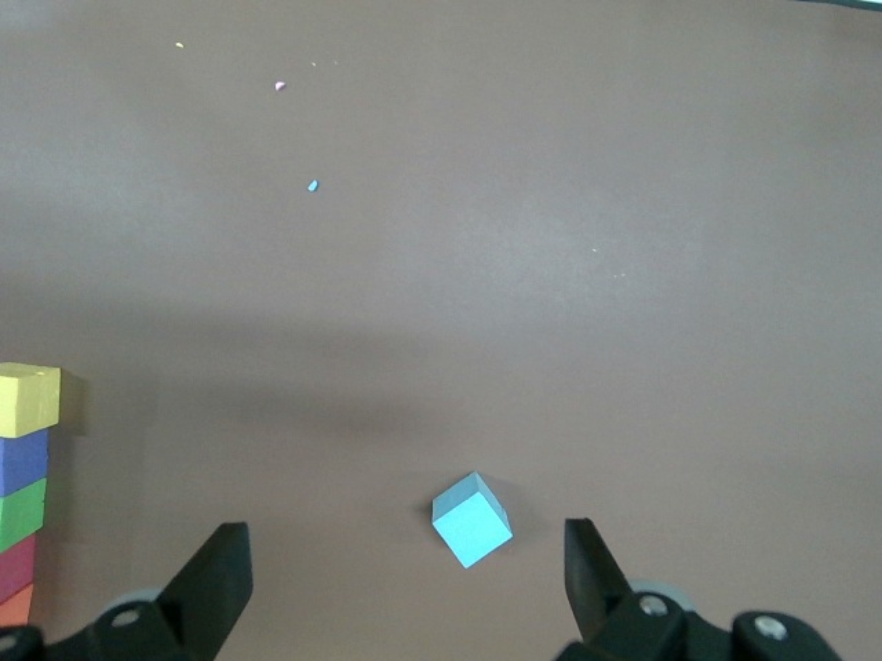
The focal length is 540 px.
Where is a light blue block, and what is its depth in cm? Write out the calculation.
Location: (470, 519)
Edge pixels: (449, 489), (491, 549)
Size in the image = √((491 − 449)² + (549 − 489)²) = 73 px
True size ≈ 7.3 cm
Distance = focal length × true size / size in the image = 540 × 7.3 / 73 = 54.0 cm
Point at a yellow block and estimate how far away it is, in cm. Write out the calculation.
Location: (29, 386)
Edge pixels: (30, 365), (30, 431)
Size in the image = 431 − 365 = 66 px
True size ≈ 7.0 cm
Distance = focal length × true size / size in the image = 540 × 7.0 / 66 = 57.3 cm
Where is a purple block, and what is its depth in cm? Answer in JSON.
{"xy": [22, 455], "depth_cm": 55.2}
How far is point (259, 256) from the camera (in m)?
0.569
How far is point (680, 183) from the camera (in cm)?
55.8
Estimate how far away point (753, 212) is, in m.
0.559
